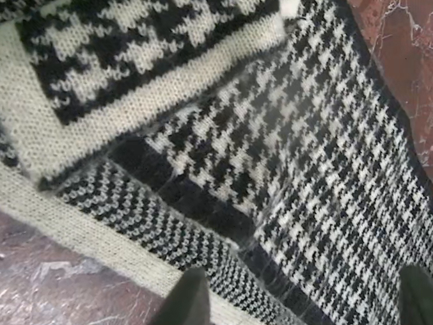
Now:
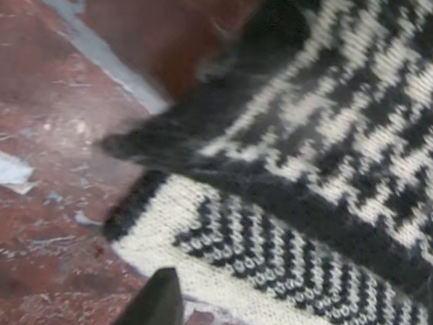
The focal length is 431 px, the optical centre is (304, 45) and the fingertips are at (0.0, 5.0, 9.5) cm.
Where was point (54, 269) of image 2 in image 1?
out of view
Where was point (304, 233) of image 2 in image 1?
[125, 170]
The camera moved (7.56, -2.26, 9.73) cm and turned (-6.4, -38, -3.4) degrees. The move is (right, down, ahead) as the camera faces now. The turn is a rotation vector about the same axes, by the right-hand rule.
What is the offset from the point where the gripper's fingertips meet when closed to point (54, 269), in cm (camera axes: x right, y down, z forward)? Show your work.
In image 1: out of view, so can't triangulate
Estimated depth ~ 15.9 cm
Right of the camera ~ -9.2 cm
Down from the camera ~ 7.8 cm
Offset = (right, down, depth) - fingertips = (-9.2, 7.8, 15.9) - (0.0, 5.0, 9.5) = (-9.2, 2.8, 6.4) cm
Between the fingers? no
